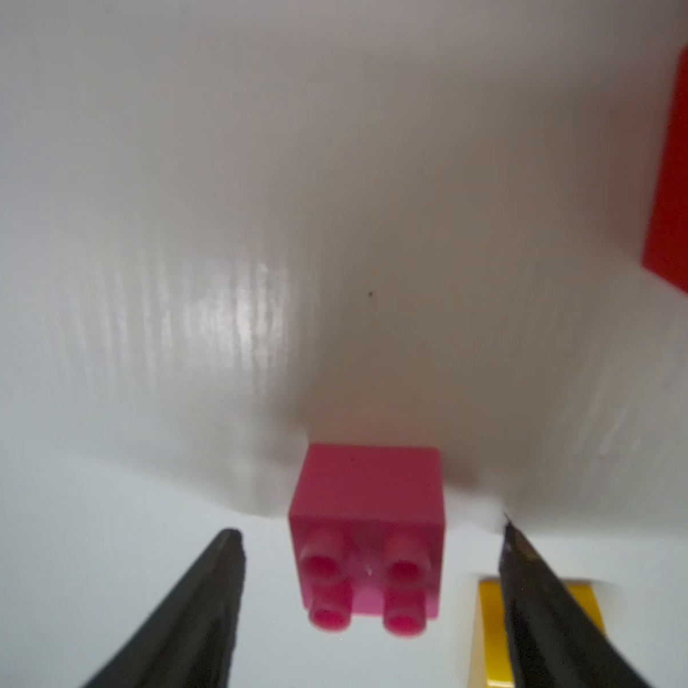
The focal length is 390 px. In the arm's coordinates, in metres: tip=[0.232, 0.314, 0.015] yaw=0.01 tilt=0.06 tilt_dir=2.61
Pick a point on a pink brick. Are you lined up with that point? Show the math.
Pink brick: pixel (369, 495)
Where the gripper would land: (368, 559)
Error right in the image ≈ 0.000 m
Error up in the image ≈ 0.022 m
Image right, in the arm's axes = (cos(yaw), sin(yaw)) = (cos(0.01), sin(0.01)) = (1.000, 0.010)
Image up, in the arm's axes = (-sin(yaw), cos(yaw)) = (-0.010, 1.000)
Move = error right × image right + error up × image up = 0.000 × (1.000, 0.010) + 0.022 × (-0.010, 1.000) = (0.000, 0.022) m
New position = tip + move = (0.232, 0.314) + (0.000, 0.022) = (0.232, 0.336) m
Length of the move = √(0.000² + 0.022²) = 0.022 m
Lined up (within 0.02 m)? 0.022 ≥ 0.02, so no
